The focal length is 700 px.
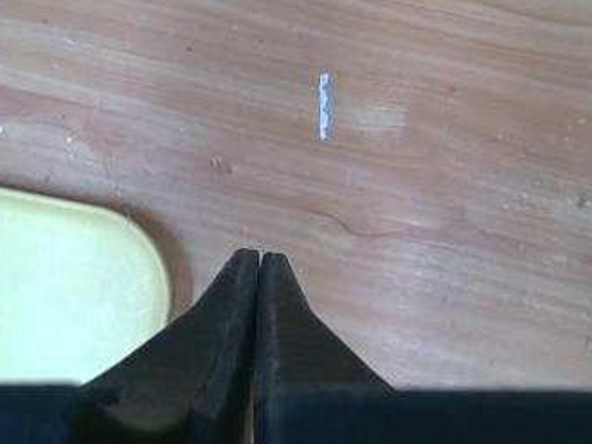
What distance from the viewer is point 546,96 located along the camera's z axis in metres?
0.272

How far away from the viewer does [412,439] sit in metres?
0.033

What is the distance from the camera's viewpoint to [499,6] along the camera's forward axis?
27.2 centimetres

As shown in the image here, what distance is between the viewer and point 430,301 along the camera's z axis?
0.278 meters

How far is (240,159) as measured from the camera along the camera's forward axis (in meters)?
0.280

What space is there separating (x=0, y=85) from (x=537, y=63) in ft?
0.712

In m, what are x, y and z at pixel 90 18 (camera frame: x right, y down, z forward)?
(-0.084, -0.083, 0.281)

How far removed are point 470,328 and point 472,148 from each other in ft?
0.232

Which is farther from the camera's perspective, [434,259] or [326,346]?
[434,259]

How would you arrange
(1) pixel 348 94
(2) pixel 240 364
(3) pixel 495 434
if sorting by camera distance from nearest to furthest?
(3) pixel 495 434, (2) pixel 240 364, (1) pixel 348 94

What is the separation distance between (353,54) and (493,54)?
0.055 meters

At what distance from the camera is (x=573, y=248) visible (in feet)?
0.901

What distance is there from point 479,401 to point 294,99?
25.1cm

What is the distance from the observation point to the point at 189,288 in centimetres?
28.4

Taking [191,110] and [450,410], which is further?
[191,110]

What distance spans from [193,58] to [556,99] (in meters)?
0.145

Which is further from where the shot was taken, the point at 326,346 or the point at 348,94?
the point at 348,94

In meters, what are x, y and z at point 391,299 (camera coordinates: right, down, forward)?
(0.038, 0.030, 0.279)

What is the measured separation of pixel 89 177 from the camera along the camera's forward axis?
28.4cm

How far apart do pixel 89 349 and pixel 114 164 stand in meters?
0.075

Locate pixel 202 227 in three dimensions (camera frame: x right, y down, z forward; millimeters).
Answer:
(-38, 2, 282)

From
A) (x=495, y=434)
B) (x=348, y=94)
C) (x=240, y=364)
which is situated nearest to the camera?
(x=495, y=434)

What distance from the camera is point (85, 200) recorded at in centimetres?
28.4
